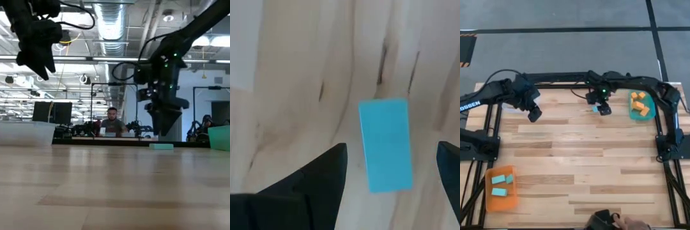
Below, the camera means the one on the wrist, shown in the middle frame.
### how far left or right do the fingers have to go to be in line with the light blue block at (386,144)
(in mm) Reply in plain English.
Probably 1 millimeter left.

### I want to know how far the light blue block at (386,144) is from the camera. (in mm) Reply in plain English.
About 138 millimeters.

